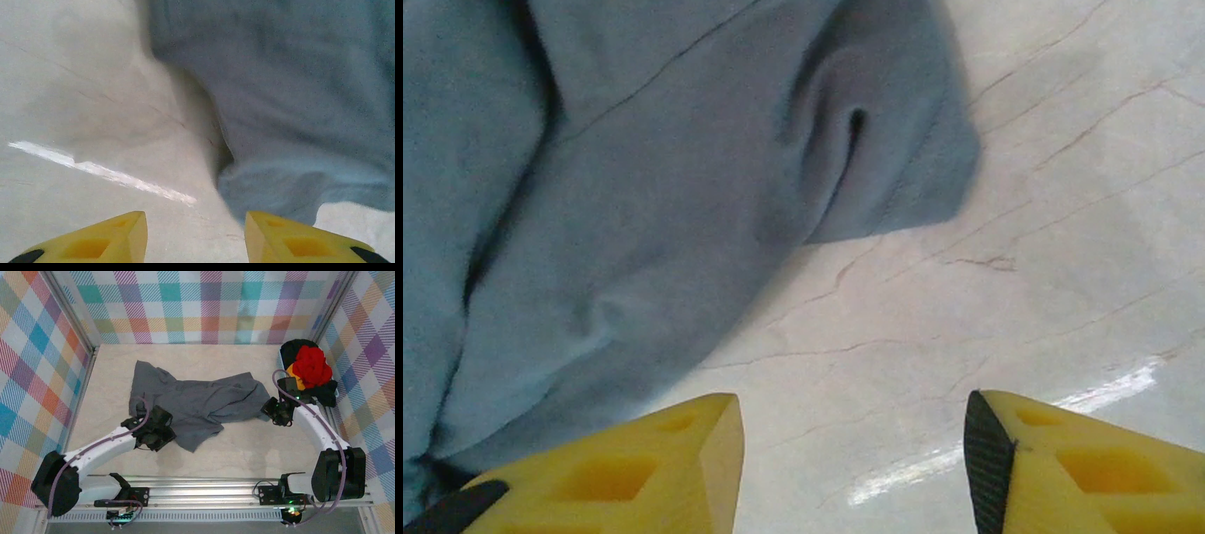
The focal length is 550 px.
The arm's lateral step to align the jaws with the grey t-shirt located at (683, 128) is 5.5 cm left.
The remaining forward travel before the fingers are even with the grey t-shirt located at (683, 128) is 10.7 cm.
